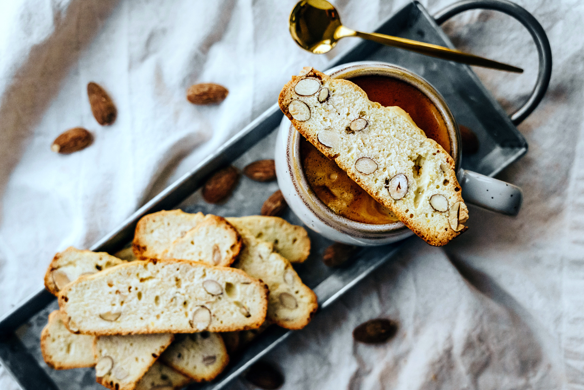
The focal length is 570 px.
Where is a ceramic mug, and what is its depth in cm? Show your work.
Position in the image: (385, 231)
Edges: (278, 174), (518, 187)
Span in the image = √((518 − 278)² + (187 − 174)²) = 240 px
Actual span ≈ 10.7 cm
Depth = focal length × actual span / span in the image = 570 × 10.7 / 240 = 25.4 cm
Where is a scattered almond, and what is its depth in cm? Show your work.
Position in the image: (375, 331)
Edges: (353, 335), (397, 327)
Span in the image = √((397 − 353)² + (335 − 327)²) = 45 px
Actual span ≈ 2.7 cm
Depth = focal length × actual span / span in the image = 570 × 2.7 / 45 = 34.2 cm
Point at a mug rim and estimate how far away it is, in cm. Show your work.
Position in the image: (302, 177)
Edges: (319, 219), (414, 74)
Span in the image = √((414 − 319)² + (219 − 74)²) = 173 px
Actual span ≈ 7.7 cm
Depth = focal length × actual span / span in the image = 570 × 7.7 / 173 = 25.4 cm
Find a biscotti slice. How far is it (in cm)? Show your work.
Position in the image: (164, 299)
Edges: (59, 301), (265, 297)
Span in the image = √((265 − 59)² + (301 − 297)²) = 206 px
Actual span ≈ 10.8 cm
Depth = focal length × actual span / span in the image = 570 × 10.8 / 206 = 29.9 cm
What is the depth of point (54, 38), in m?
0.329
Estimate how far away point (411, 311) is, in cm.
33.8
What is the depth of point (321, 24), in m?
0.315
